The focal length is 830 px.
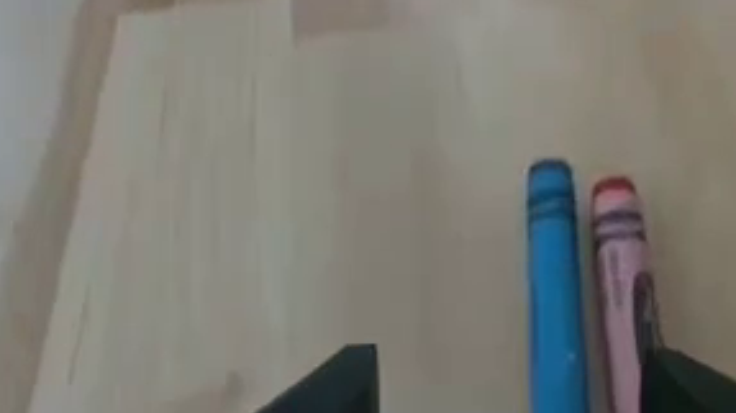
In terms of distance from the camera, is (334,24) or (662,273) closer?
(662,273)

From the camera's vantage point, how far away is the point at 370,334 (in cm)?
14.0

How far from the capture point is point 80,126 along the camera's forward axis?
0.612ft

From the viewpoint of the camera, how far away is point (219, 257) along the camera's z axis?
0.156 metres

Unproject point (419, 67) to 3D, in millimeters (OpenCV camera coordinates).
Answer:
(12, -30, 182)

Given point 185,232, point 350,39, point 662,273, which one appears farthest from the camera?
point 350,39

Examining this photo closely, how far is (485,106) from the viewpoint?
0.171m

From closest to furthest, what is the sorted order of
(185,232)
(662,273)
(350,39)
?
1. (662,273)
2. (185,232)
3. (350,39)

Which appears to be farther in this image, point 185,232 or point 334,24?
point 334,24

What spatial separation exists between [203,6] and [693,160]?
122 mm

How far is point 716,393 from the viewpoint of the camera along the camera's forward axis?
0.283ft

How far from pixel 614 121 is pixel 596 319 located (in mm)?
47

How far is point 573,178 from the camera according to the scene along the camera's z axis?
0.155m

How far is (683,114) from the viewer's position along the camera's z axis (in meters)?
0.161

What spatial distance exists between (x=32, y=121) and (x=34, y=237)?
0.115 feet

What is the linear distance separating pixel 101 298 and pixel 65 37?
0.273 ft

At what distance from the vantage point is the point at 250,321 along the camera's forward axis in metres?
0.146

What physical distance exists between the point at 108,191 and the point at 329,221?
47 millimetres

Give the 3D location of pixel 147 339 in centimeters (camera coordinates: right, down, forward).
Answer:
(-3.8, 2.3, 14.6)

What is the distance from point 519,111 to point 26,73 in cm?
11.6

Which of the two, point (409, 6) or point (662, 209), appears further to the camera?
point (409, 6)

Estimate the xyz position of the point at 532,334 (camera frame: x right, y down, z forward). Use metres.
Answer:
(0.026, 0.020, 0.129)

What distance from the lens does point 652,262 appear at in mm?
140
